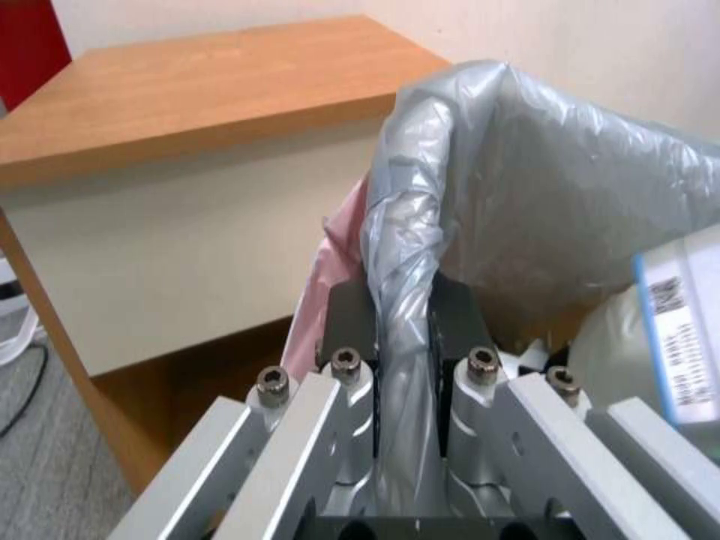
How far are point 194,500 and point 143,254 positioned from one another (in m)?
0.29

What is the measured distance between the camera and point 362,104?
0.969 ft

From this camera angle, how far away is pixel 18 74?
0.62 meters

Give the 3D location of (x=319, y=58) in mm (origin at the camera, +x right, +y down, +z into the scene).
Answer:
(-43, -167, 386)

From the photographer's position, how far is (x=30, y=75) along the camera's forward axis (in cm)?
62.2

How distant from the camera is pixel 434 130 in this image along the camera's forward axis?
0.392ft

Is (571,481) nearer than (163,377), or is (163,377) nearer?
(571,481)

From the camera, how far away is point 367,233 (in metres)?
0.12

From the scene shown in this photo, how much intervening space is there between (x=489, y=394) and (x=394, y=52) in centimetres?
35.8

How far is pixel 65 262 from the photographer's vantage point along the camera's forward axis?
0.29 m

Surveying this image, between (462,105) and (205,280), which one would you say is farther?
(205,280)

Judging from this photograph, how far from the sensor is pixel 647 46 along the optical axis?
0.83 metres

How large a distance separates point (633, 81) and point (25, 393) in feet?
4.54

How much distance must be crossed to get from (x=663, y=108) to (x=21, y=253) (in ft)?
4.08

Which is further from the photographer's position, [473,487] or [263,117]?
[263,117]

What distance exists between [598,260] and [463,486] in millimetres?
120

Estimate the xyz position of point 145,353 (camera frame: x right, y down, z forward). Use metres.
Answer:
(-0.207, 0.060, 0.351)

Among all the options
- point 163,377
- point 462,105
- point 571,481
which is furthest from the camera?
point 163,377

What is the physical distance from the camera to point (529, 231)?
0.529 ft

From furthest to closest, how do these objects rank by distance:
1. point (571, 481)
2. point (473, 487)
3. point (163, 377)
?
point (163, 377) → point (473, 487) → point (571, 481)

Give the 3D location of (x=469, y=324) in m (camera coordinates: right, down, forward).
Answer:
(0.031, 0.012, 0.105)

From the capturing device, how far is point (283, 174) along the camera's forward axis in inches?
12.35

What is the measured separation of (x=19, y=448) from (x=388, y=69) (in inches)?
29.79
